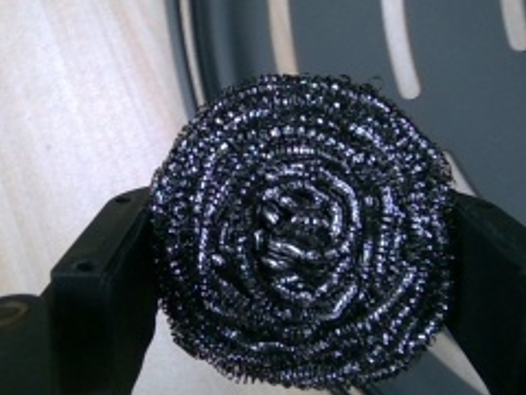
Can you tell whether the round steel-wool scourer at pixel <303, 200> is broader than 0.72 in?
yes

Compute the depth of the round steel-wool scourer at pixel <303, 200> in camera coordinates. [inches]
approximately 2.7 in

